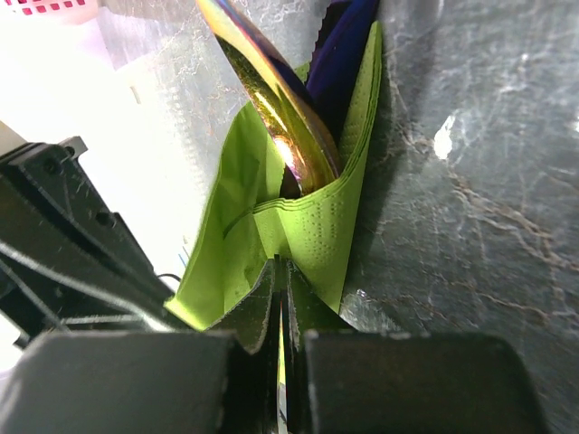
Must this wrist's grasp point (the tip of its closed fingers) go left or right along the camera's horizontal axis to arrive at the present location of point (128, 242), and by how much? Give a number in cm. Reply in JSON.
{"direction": "left", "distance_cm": 7.7}

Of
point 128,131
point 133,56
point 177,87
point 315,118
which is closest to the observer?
point 315,118

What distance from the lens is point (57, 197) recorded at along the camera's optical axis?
0.524ft

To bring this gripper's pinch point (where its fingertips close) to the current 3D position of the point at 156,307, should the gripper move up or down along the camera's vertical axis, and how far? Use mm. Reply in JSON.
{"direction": "down", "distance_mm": 21}

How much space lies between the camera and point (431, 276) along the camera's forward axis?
8.6 cm

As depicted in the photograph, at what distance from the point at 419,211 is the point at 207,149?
17.6 cm

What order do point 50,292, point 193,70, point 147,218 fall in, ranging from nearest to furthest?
point 50,292
point 193,70
point 147,218

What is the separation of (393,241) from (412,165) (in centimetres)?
2.4

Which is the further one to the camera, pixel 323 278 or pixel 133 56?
pixel 133 56

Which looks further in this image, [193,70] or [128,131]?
[128,131]

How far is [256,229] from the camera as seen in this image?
5.49 inches

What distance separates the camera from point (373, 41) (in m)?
0.073

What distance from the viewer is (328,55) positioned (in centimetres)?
8.0

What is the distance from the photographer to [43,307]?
17.2 cm

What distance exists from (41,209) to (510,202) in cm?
17.6

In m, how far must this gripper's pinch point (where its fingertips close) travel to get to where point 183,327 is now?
0.057

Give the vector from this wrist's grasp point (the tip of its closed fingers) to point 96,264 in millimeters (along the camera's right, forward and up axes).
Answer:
(-85, 11, -1)

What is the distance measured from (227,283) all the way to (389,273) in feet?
0.247

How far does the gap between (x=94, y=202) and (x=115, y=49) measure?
14.55 inches

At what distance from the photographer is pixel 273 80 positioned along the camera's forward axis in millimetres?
82

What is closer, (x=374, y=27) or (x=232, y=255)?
(x=374, y=27)

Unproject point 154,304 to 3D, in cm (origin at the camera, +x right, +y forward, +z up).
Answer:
(-6.2, 16.2, -4.0)

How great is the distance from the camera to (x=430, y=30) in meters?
0.063

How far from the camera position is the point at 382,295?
11.0 centimetres

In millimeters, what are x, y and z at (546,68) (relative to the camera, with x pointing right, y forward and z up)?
(36, 49, 21)

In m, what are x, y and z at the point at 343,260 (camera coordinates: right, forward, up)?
(0.018, 0.113, -0.014)
